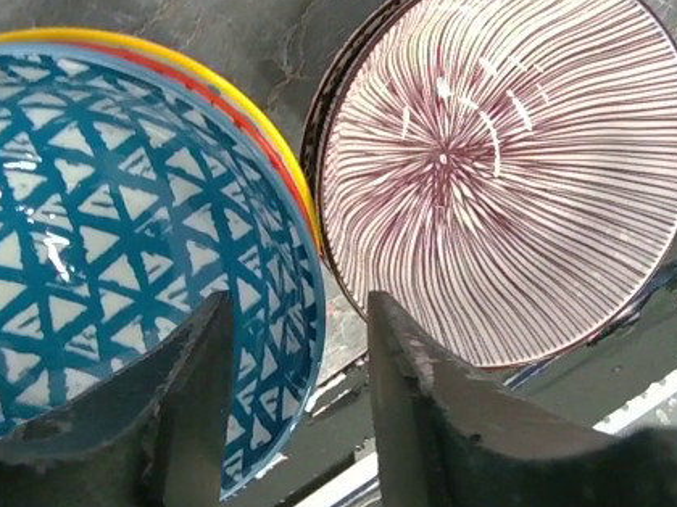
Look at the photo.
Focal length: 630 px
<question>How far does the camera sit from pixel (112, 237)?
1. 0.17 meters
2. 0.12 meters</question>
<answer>1</answer>
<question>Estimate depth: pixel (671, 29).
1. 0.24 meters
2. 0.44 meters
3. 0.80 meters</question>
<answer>1</answer>
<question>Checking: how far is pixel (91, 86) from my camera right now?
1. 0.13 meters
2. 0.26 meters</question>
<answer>1</answer>
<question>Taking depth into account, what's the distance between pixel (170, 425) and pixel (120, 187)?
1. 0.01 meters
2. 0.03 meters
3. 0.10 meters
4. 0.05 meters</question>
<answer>3</answer>
